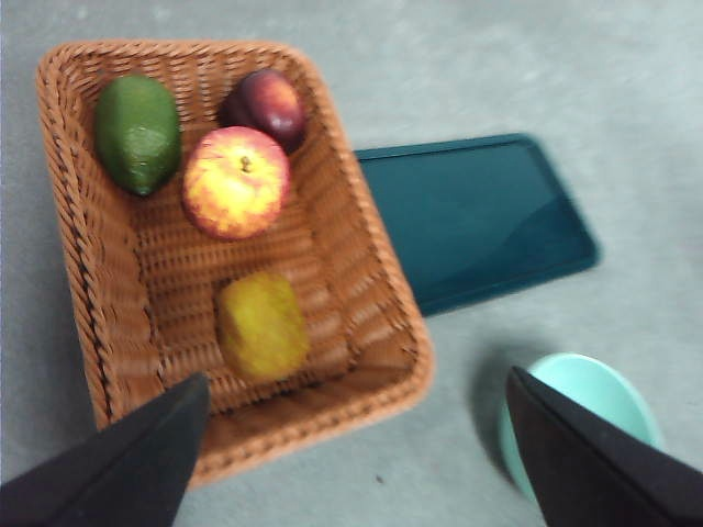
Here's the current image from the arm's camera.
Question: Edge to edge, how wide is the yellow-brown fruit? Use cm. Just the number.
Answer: 5.4

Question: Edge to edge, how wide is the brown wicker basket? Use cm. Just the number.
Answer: 20.1

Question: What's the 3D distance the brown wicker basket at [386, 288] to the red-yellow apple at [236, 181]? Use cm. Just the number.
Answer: 12.2

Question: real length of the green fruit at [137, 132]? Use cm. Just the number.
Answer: 8.1

